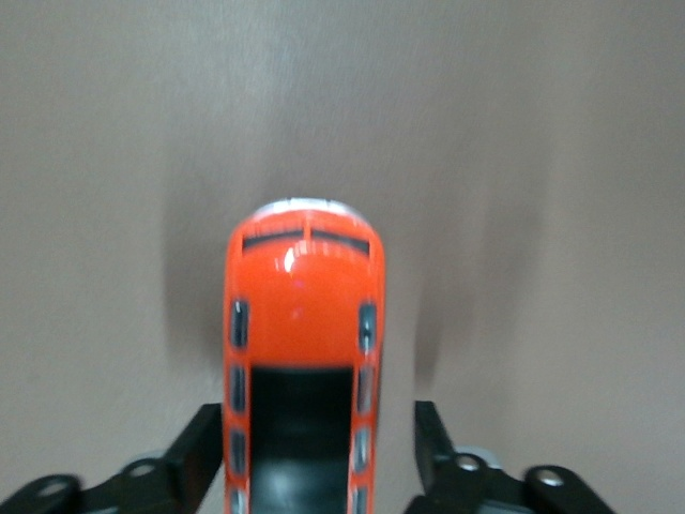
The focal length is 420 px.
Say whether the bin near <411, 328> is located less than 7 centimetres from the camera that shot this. I'd need a view that shows the bin, and this one doesn't.
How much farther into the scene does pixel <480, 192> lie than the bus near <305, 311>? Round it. Roughly 4 centimetres.
